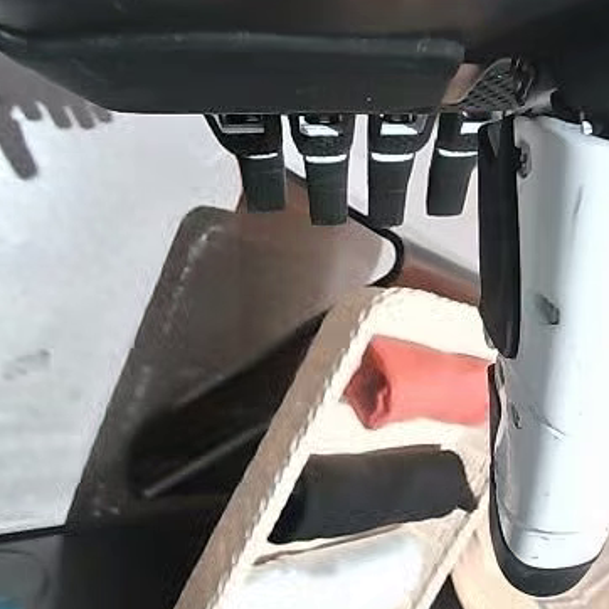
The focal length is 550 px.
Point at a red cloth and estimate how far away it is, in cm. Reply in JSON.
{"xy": [407, 381], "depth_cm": 36.5}
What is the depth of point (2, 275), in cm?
49.0
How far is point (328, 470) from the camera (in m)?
0.38
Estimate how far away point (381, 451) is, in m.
0.43
